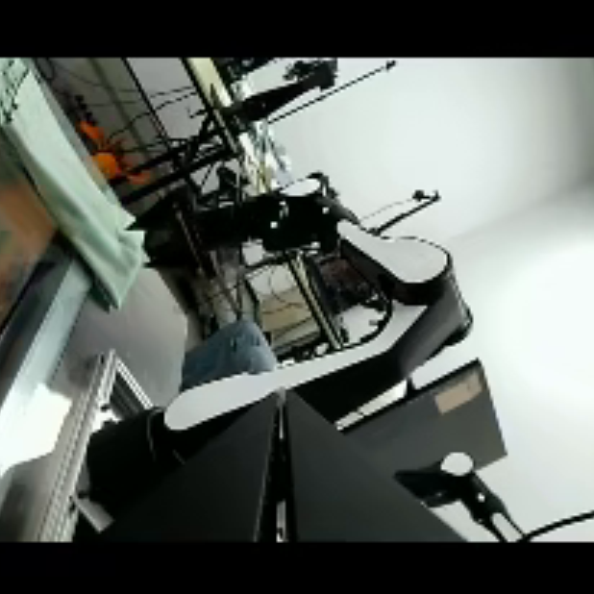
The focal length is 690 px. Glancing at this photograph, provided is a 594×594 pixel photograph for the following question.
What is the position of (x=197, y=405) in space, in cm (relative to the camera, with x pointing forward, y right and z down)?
(68.4, -9.9, 10.8)

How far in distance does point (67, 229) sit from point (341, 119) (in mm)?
3709

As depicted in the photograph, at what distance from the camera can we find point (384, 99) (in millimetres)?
4352

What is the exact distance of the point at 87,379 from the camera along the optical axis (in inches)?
30.71

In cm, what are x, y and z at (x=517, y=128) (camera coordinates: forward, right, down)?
(456.6, 143.5, -110.0)

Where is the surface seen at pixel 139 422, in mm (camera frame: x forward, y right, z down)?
(673, -154, 123)

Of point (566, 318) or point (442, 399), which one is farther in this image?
point (566, 318)

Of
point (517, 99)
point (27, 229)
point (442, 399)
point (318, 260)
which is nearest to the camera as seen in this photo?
point (27, 229)

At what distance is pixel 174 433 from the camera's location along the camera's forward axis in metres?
0.659

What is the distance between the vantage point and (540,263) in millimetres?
4354

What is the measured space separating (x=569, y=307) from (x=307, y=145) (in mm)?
1859

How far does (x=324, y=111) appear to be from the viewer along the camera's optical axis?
4342mm

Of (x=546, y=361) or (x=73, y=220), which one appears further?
(x=546, y=361)

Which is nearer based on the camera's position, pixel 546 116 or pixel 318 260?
pixel 318 260

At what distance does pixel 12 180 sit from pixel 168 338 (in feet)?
1.237

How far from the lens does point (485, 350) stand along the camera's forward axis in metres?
3.909

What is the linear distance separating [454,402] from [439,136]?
10.742 ft

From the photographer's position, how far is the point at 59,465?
651mm

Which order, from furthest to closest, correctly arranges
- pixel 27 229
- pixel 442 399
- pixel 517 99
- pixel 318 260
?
1. pixel 517 99
2. pixel 318 260
3. pixel 442 399
4. pixel 27 229

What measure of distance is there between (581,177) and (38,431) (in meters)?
4.789

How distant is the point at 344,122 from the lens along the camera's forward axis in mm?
4391

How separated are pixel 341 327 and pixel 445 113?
194.5 centimetres

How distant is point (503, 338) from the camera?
393.2cm
